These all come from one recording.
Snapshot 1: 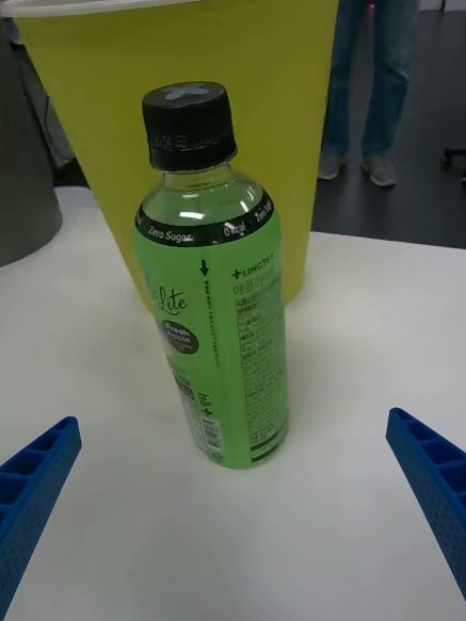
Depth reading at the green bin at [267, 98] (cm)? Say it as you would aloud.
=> Twenty-two centimetres
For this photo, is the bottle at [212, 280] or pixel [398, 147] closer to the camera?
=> The bottle at [212, 280]
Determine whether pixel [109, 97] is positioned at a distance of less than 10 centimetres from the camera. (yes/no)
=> No
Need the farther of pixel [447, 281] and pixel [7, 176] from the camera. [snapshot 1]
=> Pixel [7, 176]
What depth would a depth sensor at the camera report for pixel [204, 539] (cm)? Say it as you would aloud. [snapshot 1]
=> Twenty-three centimetres
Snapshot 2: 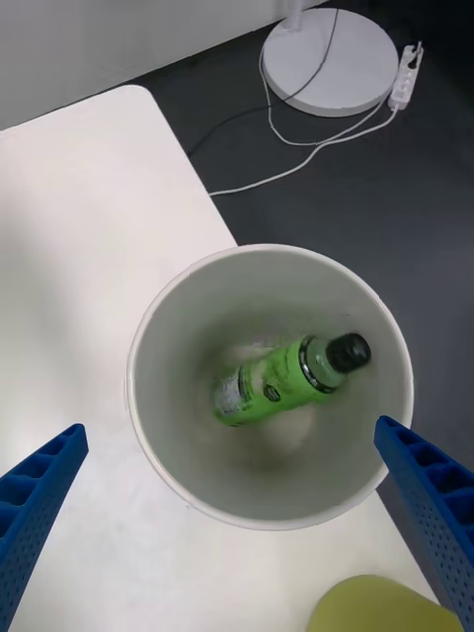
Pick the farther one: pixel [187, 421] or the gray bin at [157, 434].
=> Pixel [187, 421]
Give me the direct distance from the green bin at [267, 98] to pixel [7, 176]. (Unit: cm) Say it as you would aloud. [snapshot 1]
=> Thirty-one centimetres
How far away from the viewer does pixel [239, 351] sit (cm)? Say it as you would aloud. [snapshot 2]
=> Fifty-two centimetres
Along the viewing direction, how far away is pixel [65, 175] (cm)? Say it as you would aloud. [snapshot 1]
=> Two hundred fifty-five centimetres
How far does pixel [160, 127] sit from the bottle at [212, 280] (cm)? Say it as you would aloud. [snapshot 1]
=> Six centimetres
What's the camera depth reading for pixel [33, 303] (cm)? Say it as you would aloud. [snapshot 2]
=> Fifty-five centimetres
